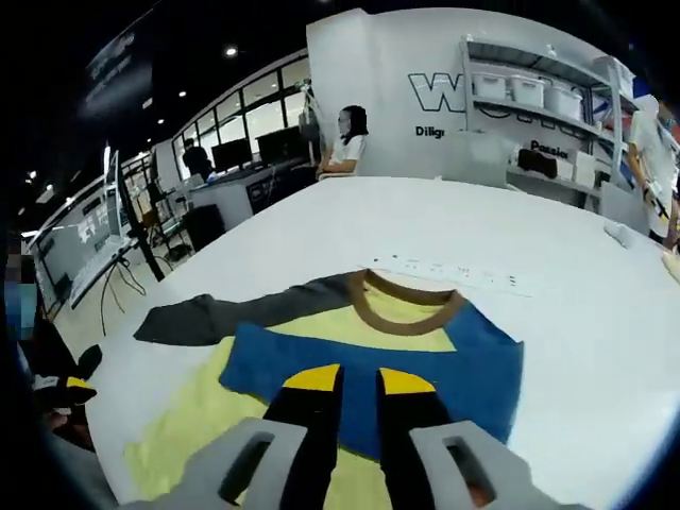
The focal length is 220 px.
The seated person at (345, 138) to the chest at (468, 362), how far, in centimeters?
194.5 cm
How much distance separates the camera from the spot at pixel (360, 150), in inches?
67.0 in
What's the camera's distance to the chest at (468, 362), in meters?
0.188 m
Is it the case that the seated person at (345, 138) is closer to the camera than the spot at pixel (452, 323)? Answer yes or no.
No
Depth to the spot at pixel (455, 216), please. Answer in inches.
19.2 in
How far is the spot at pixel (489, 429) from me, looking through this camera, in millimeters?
125 mm
